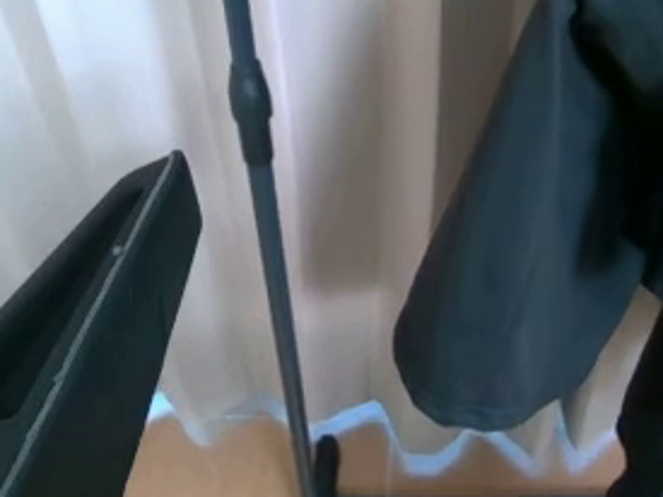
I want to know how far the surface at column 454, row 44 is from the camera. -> 76.5 centimetres
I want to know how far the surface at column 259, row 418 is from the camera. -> 138.3 centimetres
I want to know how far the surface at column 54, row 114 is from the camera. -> 82.9 centimetres
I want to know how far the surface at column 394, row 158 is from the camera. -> 91.8 centimetres
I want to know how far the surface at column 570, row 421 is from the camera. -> 126.9 centimetres
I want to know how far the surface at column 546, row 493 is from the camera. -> 123.5 centimetres
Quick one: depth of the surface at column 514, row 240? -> 37.7 centimetres
